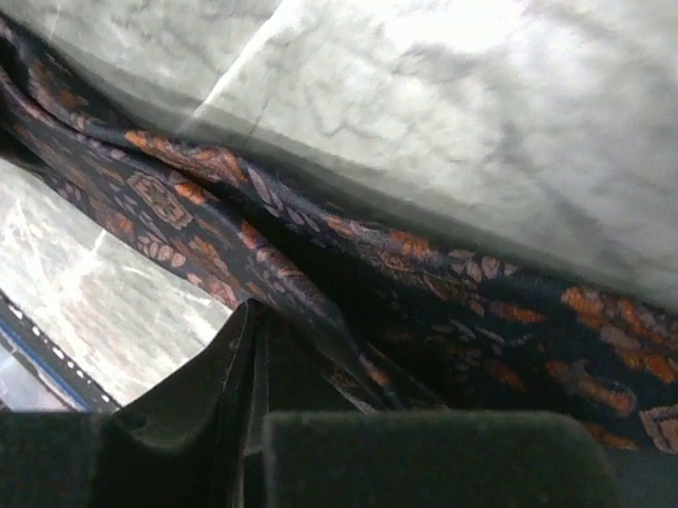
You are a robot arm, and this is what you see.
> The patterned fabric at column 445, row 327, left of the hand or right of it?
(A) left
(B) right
(B)
